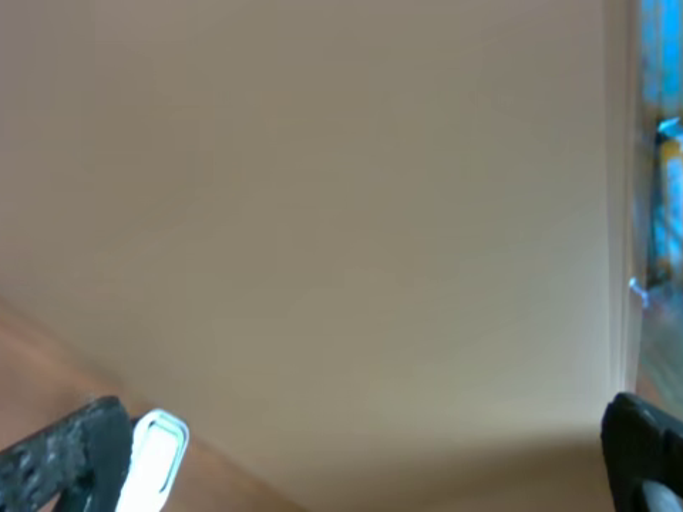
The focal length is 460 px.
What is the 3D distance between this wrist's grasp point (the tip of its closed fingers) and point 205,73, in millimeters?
394

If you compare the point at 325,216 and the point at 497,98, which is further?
the point at 325,216

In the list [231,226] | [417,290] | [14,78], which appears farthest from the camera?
[417,290]

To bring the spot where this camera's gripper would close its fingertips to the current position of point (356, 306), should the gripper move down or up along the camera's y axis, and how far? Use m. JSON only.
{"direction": "down", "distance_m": 0.036}

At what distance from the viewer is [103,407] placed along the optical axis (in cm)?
8.9

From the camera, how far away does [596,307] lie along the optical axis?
0.699 meters

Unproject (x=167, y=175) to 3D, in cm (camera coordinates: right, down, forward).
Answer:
(-17.6, -8.2, 48.0)

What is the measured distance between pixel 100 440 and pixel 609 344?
0.857m

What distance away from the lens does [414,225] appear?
0.555 m

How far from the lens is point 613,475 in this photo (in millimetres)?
87

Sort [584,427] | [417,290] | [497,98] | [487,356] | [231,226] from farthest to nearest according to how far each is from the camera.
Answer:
[584,427] > [487,356] > [417,290] > [231,226] > [497,98]

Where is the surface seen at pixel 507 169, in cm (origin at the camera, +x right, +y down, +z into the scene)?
(19.1, -9.9, 51.9)

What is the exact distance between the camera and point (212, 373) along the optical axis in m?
0.707

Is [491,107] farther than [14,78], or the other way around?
[491,107]

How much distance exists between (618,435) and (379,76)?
0.403 m

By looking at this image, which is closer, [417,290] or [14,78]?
[14,78]

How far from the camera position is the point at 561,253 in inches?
24.24

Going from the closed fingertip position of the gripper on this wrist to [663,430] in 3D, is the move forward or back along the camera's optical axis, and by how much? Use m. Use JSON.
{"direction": "back", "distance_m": 0.021}

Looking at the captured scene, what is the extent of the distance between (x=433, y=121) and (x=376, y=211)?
12.1cm

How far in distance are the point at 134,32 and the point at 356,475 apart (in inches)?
35.26

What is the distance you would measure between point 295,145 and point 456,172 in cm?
18.1

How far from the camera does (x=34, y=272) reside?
0.552m

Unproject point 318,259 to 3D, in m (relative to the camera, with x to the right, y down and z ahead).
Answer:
(-0.028, 0.004, 0.576)

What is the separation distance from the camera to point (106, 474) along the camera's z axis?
8.8 cm

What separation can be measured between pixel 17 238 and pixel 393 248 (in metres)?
0.419

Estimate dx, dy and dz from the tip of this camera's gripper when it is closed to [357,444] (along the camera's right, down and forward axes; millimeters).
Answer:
(27, 329, 792)

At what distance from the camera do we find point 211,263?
56.3 centimetres
